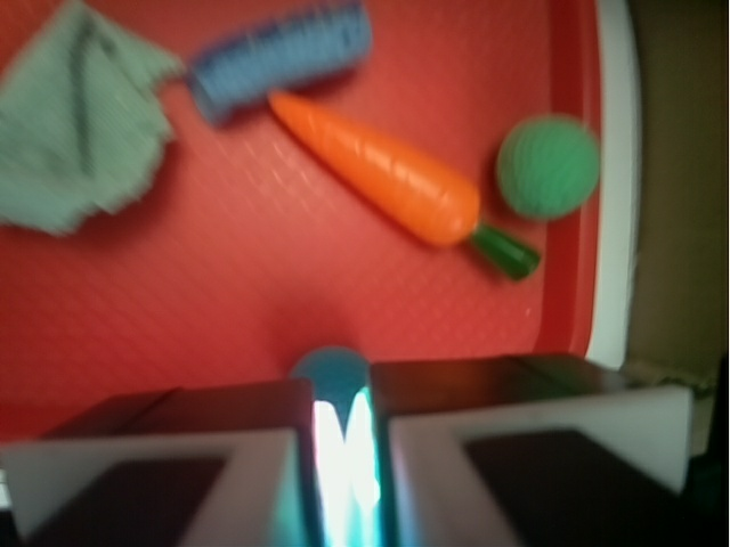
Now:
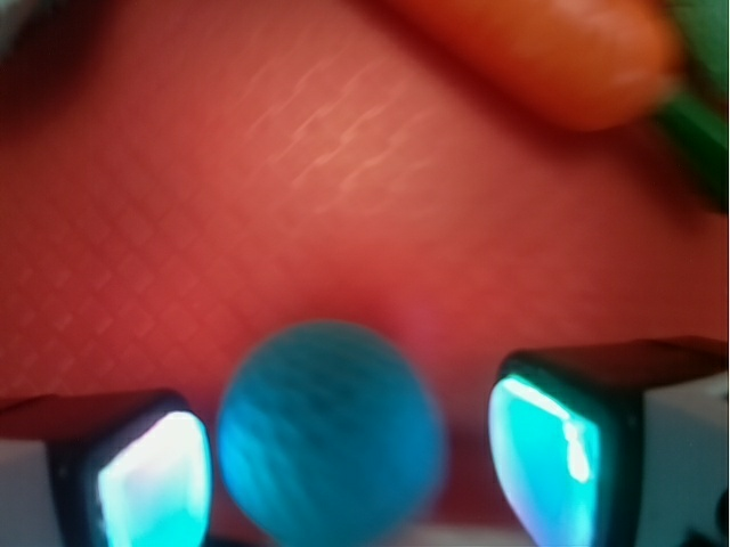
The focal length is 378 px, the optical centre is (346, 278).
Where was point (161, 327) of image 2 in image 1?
[216, 350]
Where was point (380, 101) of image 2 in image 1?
[335, 224]
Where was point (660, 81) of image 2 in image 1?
[473, 224]
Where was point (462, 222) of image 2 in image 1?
[379, 286]
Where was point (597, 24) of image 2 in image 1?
[439, 201]
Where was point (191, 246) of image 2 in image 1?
[233, 305]
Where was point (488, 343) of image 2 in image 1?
[395, 347]
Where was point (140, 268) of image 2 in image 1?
[203, 318]
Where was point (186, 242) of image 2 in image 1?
[230, 302]
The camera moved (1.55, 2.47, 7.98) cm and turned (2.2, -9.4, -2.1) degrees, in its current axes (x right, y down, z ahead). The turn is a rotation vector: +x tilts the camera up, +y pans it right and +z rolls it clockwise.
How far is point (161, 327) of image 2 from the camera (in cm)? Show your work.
Same point in image 1: (216, 350)
Lens distortion: small
Without the rotation = (216, 350) rotated by (-2.2, 9.4, 2.1) degrees = (279, 358)
Shift in x = 279 - 161 = 118 px
Pixels from centre = 279 - 346 = -67 px
Depth = (focal length * move right - pixels from centre * move ahead) / shift = (378 * 1.55 - (-67) * 7.98) / 118 = (585.9 - (-534.66)) / 118 = 1120.56 / 118 = 9.5 cm
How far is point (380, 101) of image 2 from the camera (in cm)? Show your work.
Same point in image 1: (335, 224)
Lens distortion: small
Without the rotation = (335, 224) rotated by (-2.2, 9.4, 2.1) degrees = (399, 239)
Shift in y = 239 - 101 = 138 px
Pixels from centre = 239 - 278 = -39 px
Depth = (focal length * move down - pixels from centre * move ahead) / shift = (378 * 2.47 - (-39) * 7.98) / 138 = (933.66 - (-311.22)) / 138 = 1244.88 / 138 = 9.0 cm
